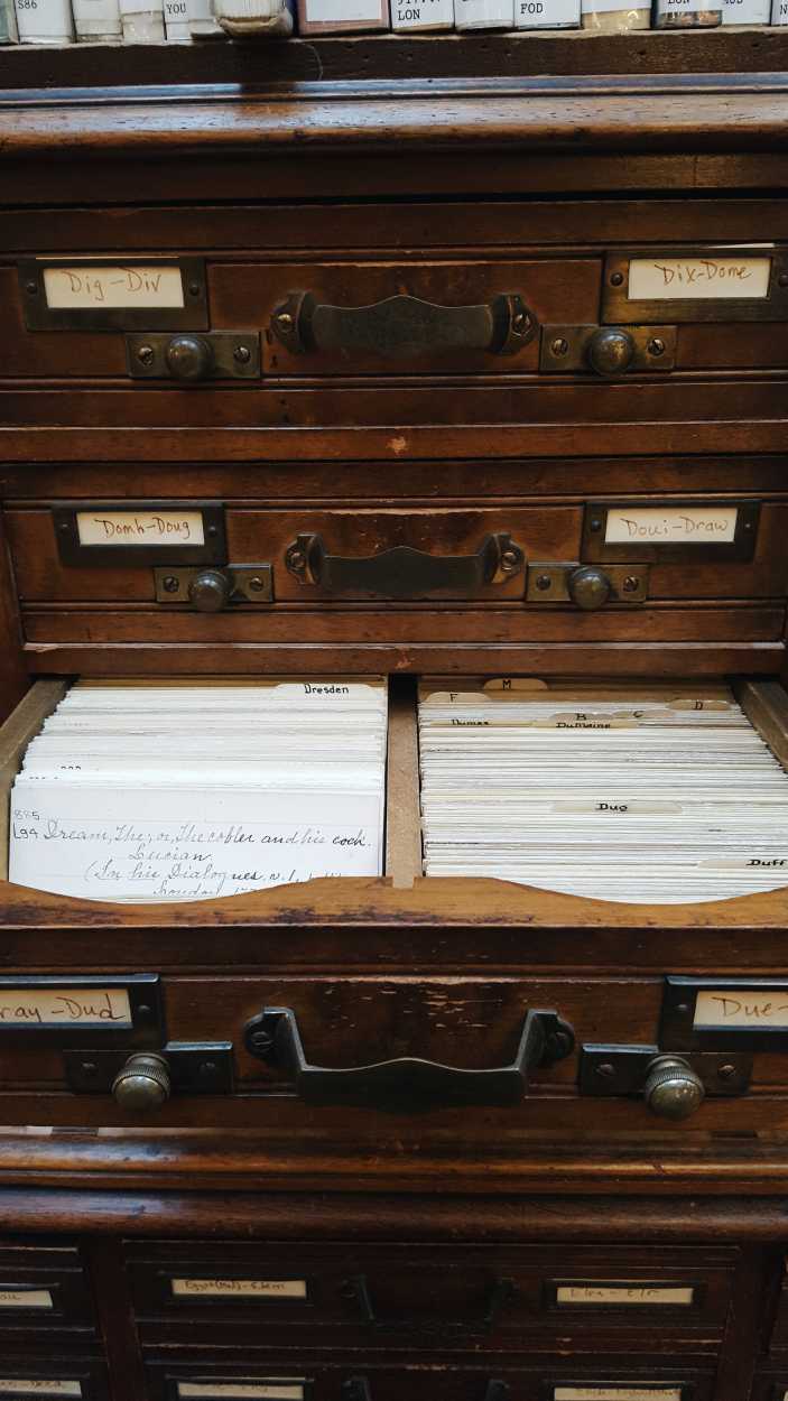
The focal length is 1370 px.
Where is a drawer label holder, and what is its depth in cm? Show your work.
Location: (113, 295)
Edge pixels: (20, 293), (206, 295)
Span in pixels = √((206 - 20)² + (295 - 293)²) = 186 px
Real span ≈ 8.0 cm
Distance from the camera = focal length · real span / span in pixels = 1370 · 8.0 / 186 = 58.9 cm
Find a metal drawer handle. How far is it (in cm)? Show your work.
Location: (407, 1069)
Edge pixels: (247, 1049), (566, 1055)
Span in pixels = √((566 - 247)² + (1055 - 1049)²) = 319 px
Real span ≈ 11.3 cm
Distance from the camera = focal length · real span / span in pixels = 1370 · 11.3 / 319 = 48.5 cm
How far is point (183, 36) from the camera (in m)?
0.549
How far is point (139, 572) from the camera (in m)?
0.643
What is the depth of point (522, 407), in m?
0.605
